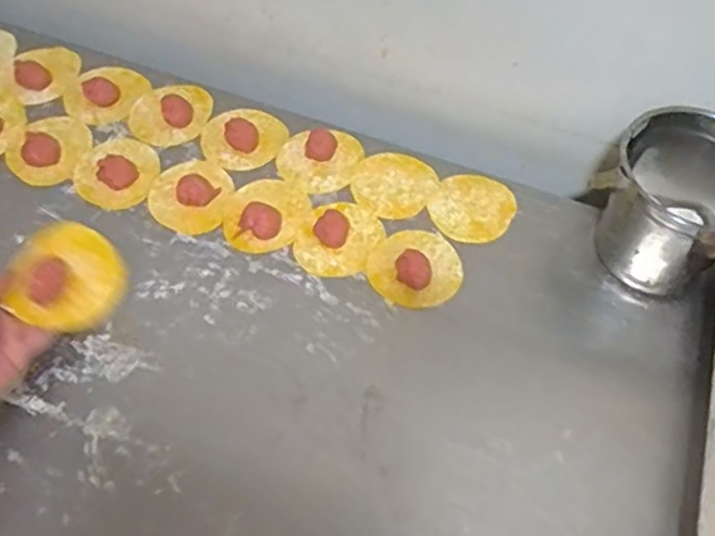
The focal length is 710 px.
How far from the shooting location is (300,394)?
2.007ft

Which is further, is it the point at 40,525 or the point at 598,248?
the point at 598,248

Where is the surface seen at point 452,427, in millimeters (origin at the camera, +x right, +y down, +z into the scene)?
(79, 129, 603)

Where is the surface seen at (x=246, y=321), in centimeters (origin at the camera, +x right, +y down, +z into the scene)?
(-9.8, 4.6, 64.7)

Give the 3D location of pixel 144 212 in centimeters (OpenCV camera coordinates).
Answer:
(-20.7, -5.6, 70.3)

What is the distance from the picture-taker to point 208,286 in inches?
26.09

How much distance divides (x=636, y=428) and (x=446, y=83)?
367 millimetres

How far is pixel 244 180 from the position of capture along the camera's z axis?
2.375 ft

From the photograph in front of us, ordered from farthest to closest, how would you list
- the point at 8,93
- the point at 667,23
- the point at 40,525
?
the point at 8,93 > the point at 667,23 > the point at 40,525

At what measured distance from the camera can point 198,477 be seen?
57.5 cm

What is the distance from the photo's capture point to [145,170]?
72.4 cm

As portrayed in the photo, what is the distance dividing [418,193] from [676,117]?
25.3 centimetres

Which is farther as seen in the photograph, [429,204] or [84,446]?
[429,204]

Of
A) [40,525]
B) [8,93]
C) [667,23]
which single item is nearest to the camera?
[40,525]

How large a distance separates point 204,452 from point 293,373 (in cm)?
9.3

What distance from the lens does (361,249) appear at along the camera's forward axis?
68.5 cm

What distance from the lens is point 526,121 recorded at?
2.382ft

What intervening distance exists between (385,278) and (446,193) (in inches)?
4.65

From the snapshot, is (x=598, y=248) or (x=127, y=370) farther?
(x=598, y=248)

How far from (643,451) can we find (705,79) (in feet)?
1.116

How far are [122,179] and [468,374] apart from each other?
38.6 cm

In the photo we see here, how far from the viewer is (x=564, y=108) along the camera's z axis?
708 millimetres

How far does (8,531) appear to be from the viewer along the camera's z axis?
1.823ft
